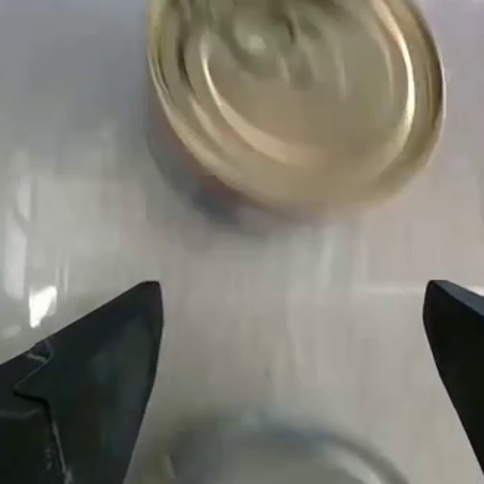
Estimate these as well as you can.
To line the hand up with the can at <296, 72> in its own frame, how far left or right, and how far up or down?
Go 0.1 inches left and 2.0 inches up.
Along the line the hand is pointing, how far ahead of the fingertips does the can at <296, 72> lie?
The can at <296, 72> is 1.5 inches ahead.
